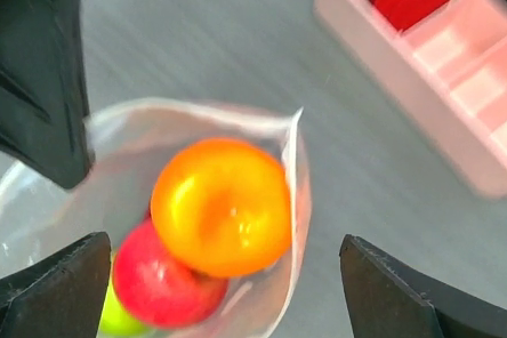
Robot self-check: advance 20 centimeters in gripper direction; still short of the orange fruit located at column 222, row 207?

nope

